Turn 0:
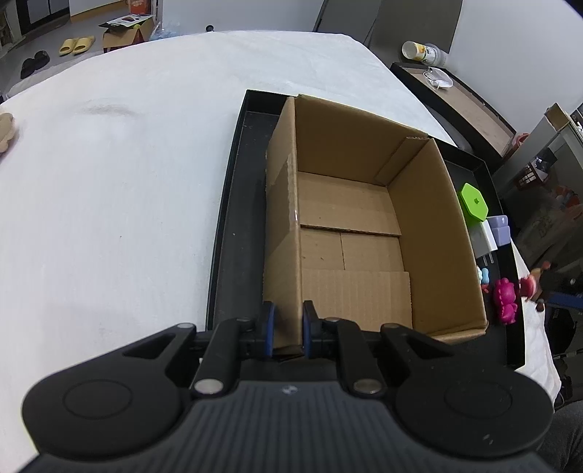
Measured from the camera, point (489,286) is 0.307 metres away.
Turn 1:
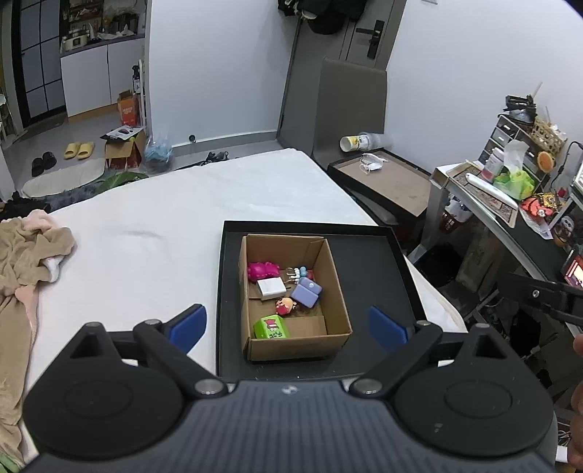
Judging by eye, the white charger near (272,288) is 0.485 metres from the camera.
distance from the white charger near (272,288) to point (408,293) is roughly 0.309 metres
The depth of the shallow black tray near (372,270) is 0.596 metres.
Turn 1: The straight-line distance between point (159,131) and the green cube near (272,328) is 1.495 metres.
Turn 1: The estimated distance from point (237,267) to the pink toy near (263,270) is 0.069 metres.
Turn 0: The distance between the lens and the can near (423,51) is 0.590 metres.
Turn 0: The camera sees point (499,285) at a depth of 0.293 metres.
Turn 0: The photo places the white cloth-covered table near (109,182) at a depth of 0.242 metres.
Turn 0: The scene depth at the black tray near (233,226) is 0.250 metres.
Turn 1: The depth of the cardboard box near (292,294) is 0.470 metres.
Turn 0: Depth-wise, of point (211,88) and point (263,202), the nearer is point (263,202).
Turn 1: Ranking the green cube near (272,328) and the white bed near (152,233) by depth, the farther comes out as the white bed.
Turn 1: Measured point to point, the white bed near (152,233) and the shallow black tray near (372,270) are 0.512 metres apart.
